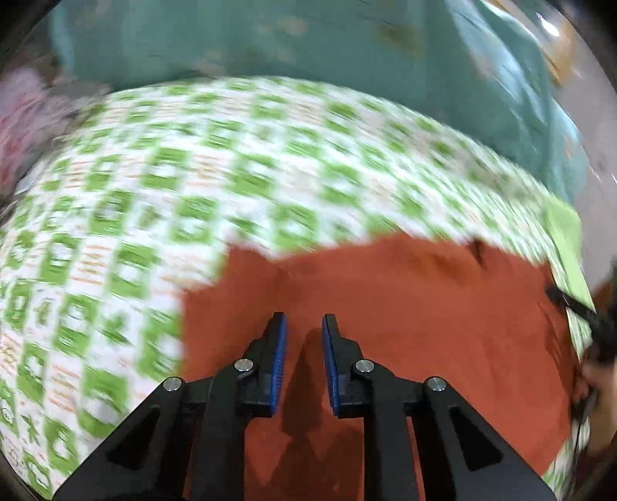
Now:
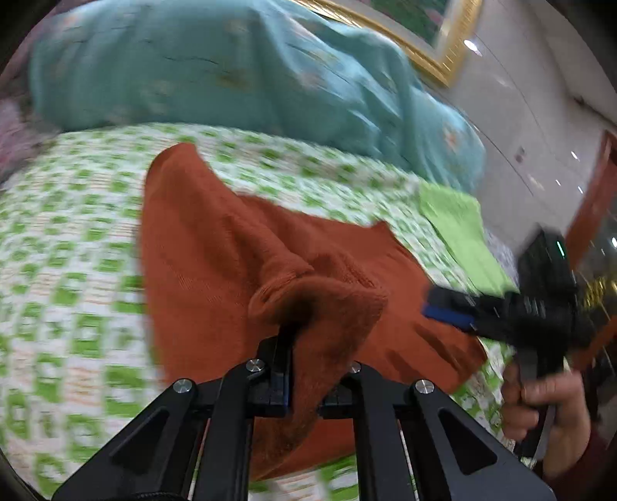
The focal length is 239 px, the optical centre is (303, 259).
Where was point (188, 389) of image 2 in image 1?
on the gripper
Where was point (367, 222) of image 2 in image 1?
[526, 250]
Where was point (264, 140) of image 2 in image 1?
[437, 128]
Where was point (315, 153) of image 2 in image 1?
[481, 154]
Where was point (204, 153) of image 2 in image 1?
[369, 135]
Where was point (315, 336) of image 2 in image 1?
moved
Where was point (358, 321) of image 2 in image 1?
moved
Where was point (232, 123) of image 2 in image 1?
[395, 96]
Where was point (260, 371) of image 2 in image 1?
on the gripper
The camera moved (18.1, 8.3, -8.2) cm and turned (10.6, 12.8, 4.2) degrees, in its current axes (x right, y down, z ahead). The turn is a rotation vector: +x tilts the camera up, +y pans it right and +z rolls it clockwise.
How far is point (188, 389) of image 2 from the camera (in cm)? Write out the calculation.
In image 1: it moves with the camera, so can't triangulate
Depth ≈ 6.2 cm
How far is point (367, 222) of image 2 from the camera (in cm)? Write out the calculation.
In image 1: (526, 250)
Lens distortion: too large to triangulate
Depth ≈ 41.3 cm
